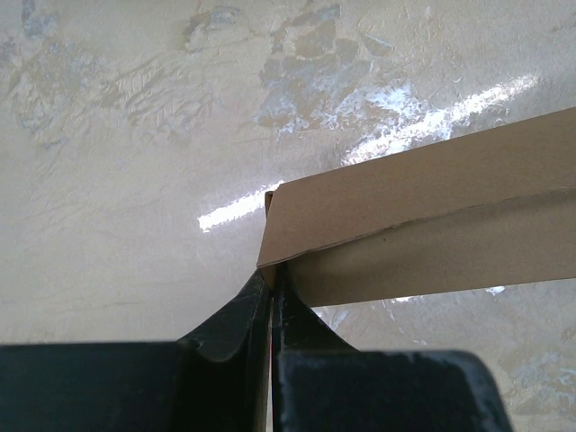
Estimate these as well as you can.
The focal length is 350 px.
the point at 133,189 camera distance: 0.26 meters.
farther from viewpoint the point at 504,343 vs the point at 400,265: The point at 504,343.
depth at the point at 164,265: 0.26 meters.
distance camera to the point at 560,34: 0.20 meters.
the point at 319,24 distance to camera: 0.23 meters.
